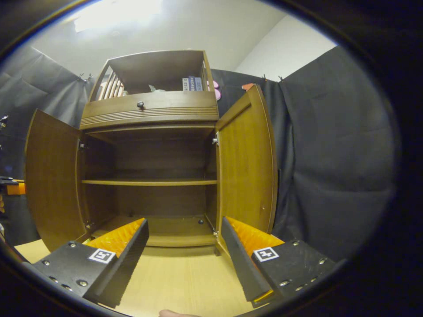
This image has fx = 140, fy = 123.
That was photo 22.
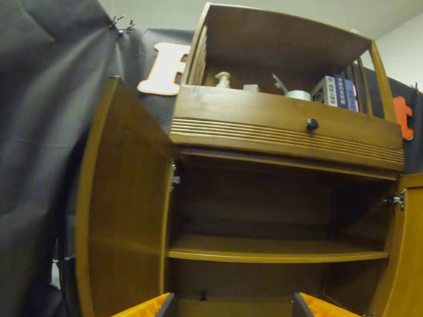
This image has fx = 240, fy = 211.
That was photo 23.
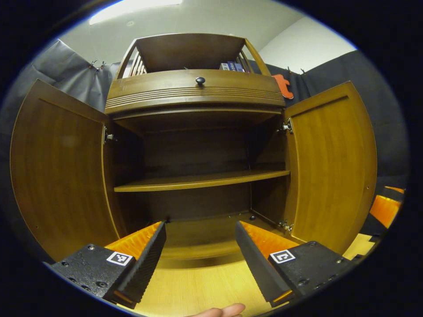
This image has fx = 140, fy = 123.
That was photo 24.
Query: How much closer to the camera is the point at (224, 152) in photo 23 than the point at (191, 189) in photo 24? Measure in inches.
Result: 9.1 inches
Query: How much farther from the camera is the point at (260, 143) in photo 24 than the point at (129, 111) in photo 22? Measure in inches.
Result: 5.5 inches
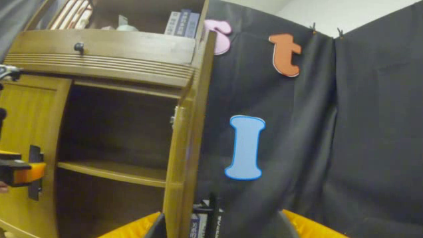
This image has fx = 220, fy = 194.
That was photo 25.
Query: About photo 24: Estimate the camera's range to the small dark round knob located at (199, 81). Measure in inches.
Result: 13.0 inches
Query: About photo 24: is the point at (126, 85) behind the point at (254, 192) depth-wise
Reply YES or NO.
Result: NO
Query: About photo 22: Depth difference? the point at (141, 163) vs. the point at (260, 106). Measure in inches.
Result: 19.2 inches
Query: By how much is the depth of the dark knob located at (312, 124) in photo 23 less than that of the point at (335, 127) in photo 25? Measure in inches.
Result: 28.2 inches
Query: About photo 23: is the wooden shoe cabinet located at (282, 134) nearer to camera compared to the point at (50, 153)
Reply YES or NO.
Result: YES
